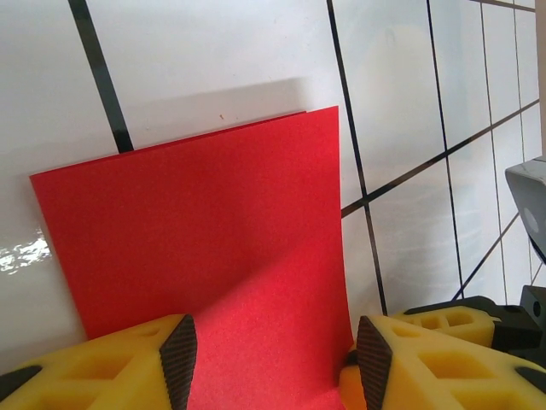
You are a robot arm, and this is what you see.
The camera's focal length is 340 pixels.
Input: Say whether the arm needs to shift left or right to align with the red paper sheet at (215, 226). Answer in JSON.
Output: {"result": "left"}
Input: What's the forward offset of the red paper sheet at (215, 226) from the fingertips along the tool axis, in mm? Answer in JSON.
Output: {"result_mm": 20}
